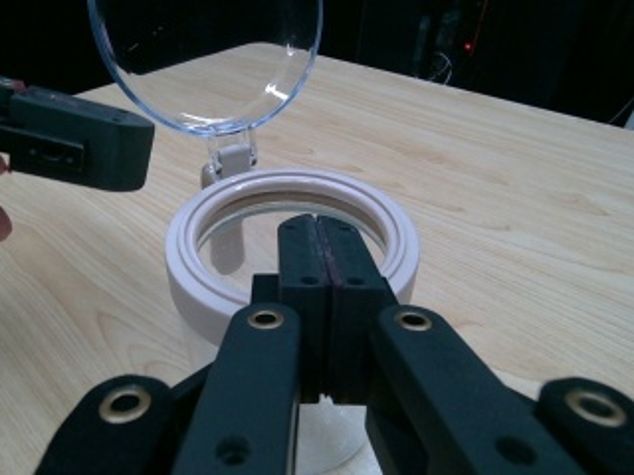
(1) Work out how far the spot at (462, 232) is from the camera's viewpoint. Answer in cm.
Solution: That's 29.3 cm.
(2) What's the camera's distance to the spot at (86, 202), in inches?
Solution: About 11.8 in.
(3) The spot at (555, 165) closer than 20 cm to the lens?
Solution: No.
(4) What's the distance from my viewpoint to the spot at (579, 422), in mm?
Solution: 54 mm or so.
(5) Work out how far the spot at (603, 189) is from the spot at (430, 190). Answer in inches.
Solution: Around 5.2 in, point to point.
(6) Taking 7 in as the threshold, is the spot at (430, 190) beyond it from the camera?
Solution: Yes.
